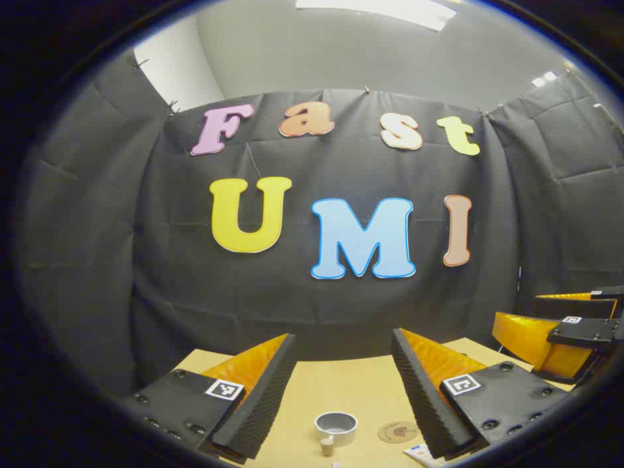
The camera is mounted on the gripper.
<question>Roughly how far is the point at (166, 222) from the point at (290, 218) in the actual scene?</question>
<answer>61.8 centimeters</answer>
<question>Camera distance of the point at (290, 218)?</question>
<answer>78.5 centimeters</answer>
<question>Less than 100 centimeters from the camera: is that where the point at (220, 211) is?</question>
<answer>Yes</answer>
